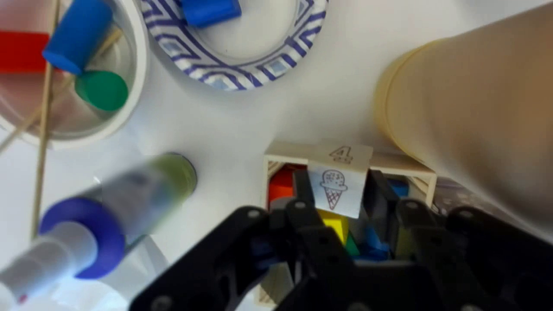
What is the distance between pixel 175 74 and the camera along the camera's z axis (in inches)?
11.49

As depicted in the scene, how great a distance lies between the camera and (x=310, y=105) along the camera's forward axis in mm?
290

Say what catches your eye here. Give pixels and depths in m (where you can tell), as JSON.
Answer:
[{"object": "box", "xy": [285, 149], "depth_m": 0.267}, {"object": "block", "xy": [337, 200], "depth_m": 0.171}, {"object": "bottle", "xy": [475, 108]}, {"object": "spray", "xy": [104, 229], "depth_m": 0.176}, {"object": "plate", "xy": [242, 77], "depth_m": 0.255}]

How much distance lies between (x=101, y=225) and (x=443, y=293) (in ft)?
0.561

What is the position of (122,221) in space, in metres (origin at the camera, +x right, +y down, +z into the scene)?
(-0.092, 0.038, 0.185)

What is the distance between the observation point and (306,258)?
9.3 centimetres

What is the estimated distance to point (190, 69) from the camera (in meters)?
0.251

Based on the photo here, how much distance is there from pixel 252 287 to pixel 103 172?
0.263 meters

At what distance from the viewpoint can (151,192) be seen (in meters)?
0.223

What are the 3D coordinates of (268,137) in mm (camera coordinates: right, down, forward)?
(-10, -18, 299)

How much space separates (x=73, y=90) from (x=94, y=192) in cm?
13.2

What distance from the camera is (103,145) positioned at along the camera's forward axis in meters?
0.311

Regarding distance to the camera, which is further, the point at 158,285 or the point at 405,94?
the point at 405,94

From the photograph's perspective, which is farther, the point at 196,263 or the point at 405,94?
the point at 405,94

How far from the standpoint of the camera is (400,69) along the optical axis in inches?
9.51

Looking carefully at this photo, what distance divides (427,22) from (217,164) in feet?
0.736

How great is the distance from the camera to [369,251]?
0.286m

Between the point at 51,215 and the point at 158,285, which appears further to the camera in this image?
the point at 51,215
